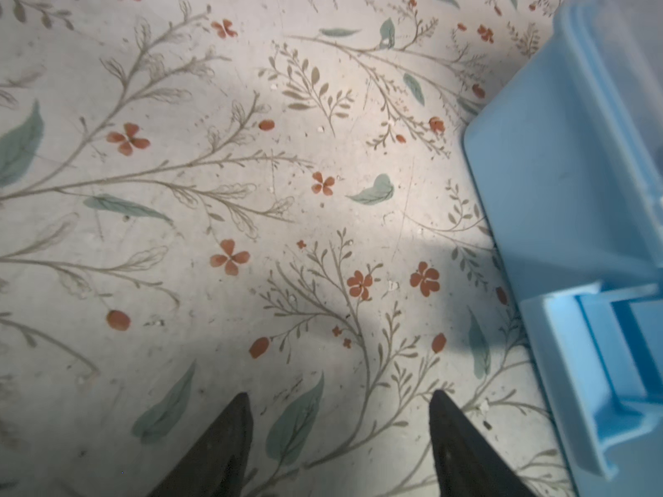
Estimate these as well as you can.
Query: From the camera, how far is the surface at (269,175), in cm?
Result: 13.2
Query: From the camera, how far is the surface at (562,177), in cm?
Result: 11.8
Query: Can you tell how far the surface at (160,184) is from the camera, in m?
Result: 0.117
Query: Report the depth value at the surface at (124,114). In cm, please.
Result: 12.1
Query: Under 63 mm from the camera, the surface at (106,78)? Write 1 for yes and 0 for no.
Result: 0
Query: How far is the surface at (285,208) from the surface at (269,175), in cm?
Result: 1.7
